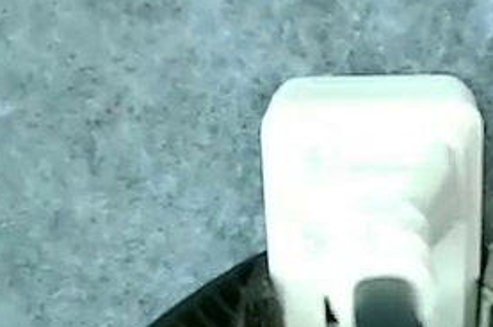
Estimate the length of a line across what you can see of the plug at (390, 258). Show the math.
Actual span ~ 3.1 cm
Edge pixels: (269, 258), (481, 258)
Span in pixels = 481 - 269 = 212 px
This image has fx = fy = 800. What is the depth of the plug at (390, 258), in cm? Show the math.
Depth = focal length * actual span / span in pixels = 800 * 3.1 / 212 = 11.7 cm
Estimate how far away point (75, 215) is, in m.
0.134
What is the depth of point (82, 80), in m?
0.126
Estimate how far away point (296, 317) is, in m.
0.119
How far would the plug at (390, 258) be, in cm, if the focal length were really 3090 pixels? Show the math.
Depth = focal length * actual span / span in pixels = 3090 * 3.1 / 212 = 45.2 cm
